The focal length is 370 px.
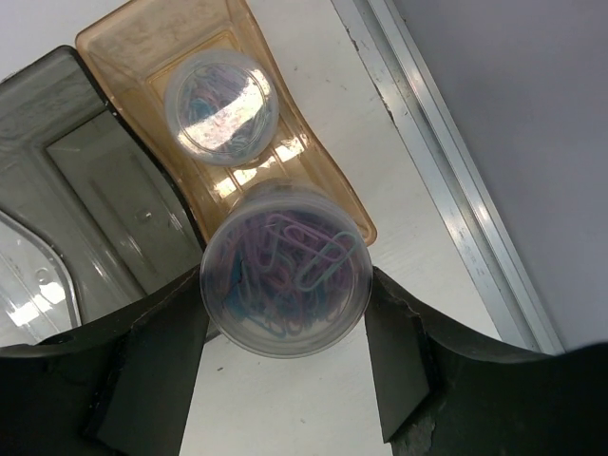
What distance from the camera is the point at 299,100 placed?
24.5cm

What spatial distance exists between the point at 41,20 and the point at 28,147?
78mm

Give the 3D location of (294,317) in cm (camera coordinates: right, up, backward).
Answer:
(-0.3, -3.1, -13.6)

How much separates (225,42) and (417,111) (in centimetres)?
14.0

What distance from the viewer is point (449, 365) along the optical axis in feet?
0.21

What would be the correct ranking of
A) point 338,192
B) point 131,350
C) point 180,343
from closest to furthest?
point 131,350 → point 180,343 → point 338,192

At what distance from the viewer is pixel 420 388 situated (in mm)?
79

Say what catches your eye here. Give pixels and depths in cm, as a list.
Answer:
- amber container (133,37): 19.1 cm
- grey container (57,114): 22.0 cm
- metal rail (456,180): 27.9 cm

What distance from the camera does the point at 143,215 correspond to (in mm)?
248

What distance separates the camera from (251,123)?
0.20 m

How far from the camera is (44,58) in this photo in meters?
0.17

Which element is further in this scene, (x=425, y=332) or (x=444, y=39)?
(x=444, y=39)

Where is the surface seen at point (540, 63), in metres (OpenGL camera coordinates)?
(0.123, 0.089, -0.193)

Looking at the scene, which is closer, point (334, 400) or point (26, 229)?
point (26, 229)

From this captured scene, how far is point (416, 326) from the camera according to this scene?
8.7 centimetres

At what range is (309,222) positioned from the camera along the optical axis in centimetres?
12.8

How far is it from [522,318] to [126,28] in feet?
1.11

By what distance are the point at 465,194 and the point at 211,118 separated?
0.19 meters
